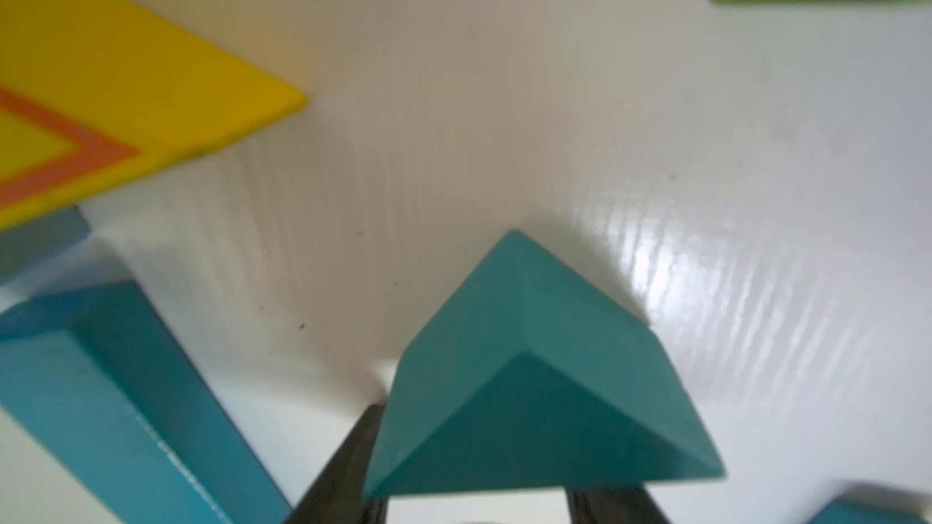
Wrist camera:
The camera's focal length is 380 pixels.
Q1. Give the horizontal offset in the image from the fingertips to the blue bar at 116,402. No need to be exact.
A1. left by 3 inches

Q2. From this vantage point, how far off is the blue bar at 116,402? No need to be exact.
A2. 3 inches

